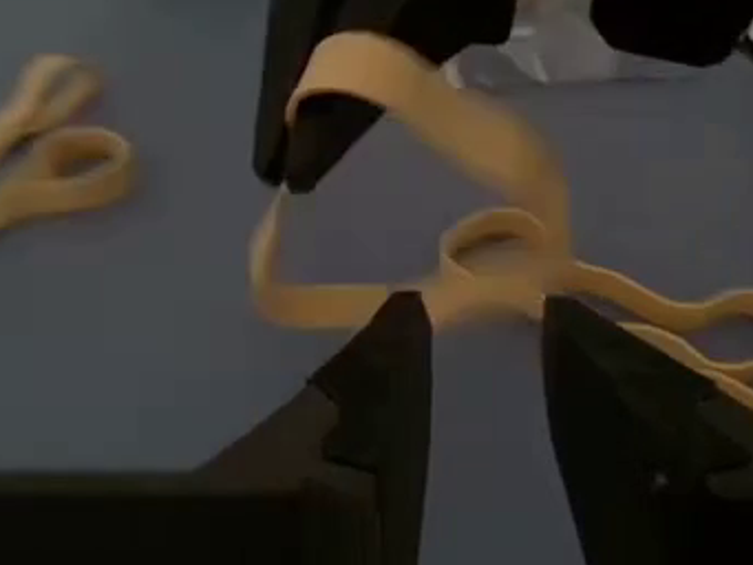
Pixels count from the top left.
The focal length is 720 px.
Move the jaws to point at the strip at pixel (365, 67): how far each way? Left: 2.4 centimetres, up: 3.1 centimetres
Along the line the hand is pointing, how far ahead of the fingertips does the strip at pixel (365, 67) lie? 6.3 centimetres
